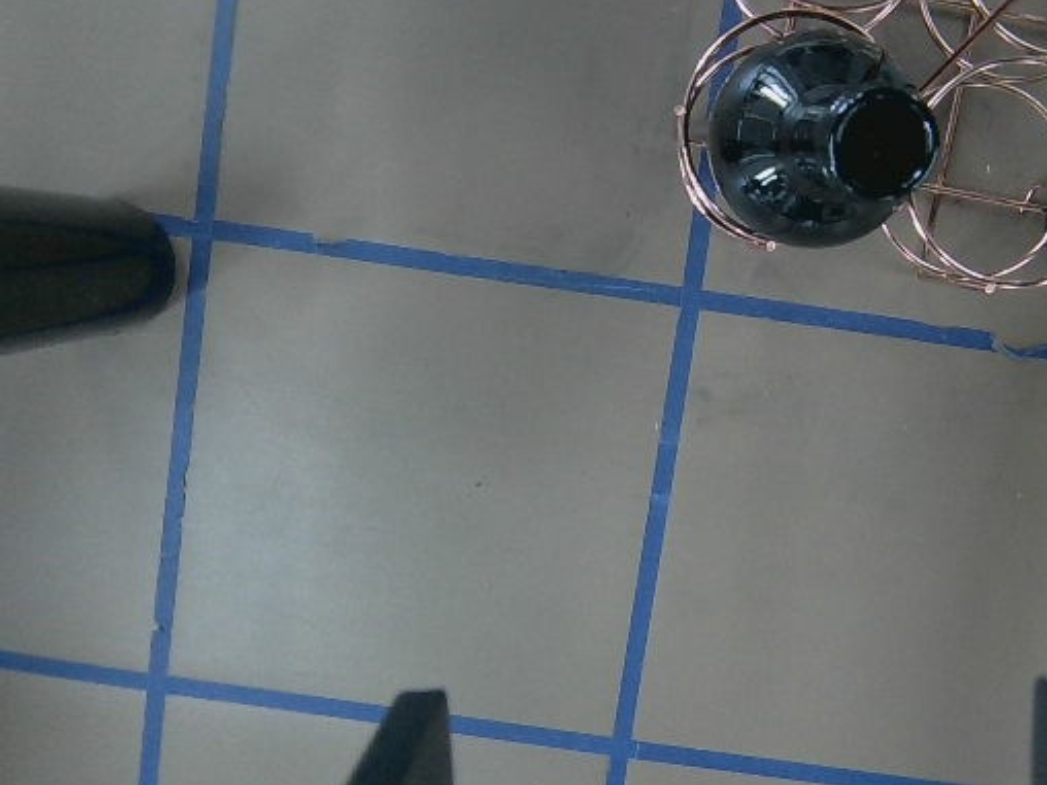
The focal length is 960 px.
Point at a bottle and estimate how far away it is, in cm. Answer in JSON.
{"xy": [821, 134], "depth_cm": 22.9}
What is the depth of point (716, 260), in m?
0.477
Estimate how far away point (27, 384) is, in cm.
48.4
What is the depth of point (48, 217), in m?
0.387
